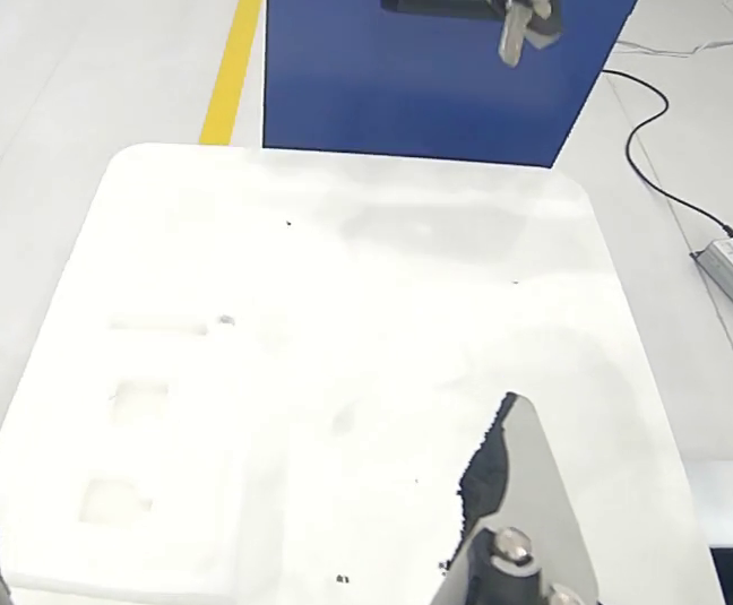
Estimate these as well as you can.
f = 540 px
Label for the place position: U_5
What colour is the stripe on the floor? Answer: The stripe on the floor is yellow.
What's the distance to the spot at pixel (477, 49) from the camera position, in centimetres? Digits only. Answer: 72.4
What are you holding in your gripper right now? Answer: Nothing
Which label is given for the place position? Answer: The place position is labelled U_5.
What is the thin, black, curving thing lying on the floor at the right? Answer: A cable
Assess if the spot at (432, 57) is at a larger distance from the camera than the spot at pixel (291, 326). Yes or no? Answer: yes
